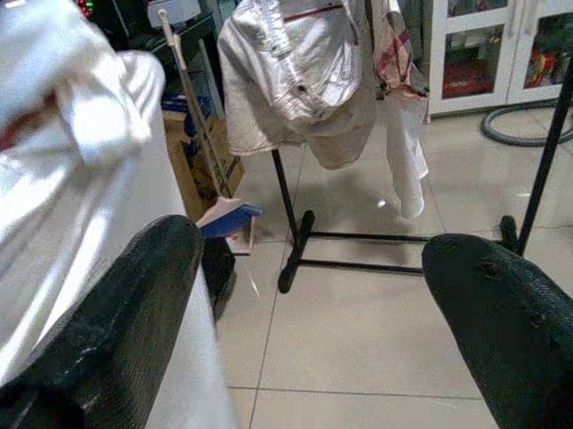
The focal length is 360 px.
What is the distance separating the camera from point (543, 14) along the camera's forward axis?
129.8cm

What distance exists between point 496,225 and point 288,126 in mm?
710

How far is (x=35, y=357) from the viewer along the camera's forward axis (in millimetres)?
56

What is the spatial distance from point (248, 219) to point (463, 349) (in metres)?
1.18

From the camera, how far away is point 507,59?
4.605 ft

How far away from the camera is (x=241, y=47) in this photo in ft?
2.48

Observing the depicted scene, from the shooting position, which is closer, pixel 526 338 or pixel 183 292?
pixel 526 338

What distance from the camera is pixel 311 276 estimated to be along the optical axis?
1079 mm

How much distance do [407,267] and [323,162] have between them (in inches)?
14.94

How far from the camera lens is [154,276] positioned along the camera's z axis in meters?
0.07

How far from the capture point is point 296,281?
1073 millimetres

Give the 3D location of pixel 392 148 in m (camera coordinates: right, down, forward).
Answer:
(0.266, -0.156, 0.900)

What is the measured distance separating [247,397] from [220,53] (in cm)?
79.3

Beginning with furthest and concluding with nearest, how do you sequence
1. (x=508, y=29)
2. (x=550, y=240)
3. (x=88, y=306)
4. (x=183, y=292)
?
(x=508, y=29), (x=550, y=240), (x=183, y=292), (x=88, y=306)

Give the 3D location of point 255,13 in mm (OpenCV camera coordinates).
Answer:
(-64, -407, 738)

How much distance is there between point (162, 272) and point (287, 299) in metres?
0.99

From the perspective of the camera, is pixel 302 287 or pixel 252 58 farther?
pixel 302 287

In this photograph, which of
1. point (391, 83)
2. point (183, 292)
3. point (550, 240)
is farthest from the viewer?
point (550, 240)

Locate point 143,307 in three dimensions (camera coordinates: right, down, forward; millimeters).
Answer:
(-26, 18, 65)

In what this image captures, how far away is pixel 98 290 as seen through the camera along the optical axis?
6.5cm

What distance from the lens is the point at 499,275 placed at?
0.240 ft

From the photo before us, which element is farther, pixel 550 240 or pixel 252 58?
pixel 550 240

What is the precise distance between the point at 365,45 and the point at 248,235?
70.5 cm
